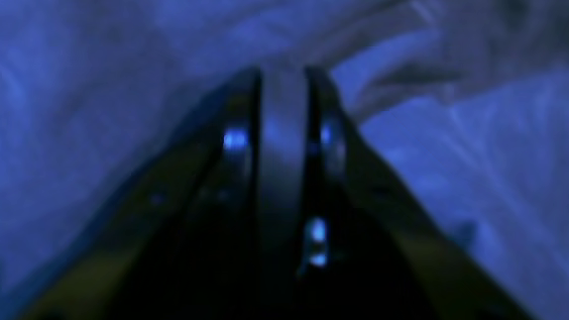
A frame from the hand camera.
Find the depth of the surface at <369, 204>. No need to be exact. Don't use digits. Eighty-four millimetres.
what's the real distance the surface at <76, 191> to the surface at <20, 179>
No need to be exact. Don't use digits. Ten millimetres.
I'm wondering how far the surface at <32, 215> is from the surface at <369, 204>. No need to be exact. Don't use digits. Sixty-two millimetres.
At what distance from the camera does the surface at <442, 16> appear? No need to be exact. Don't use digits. One hundred fifty-four millimetres.
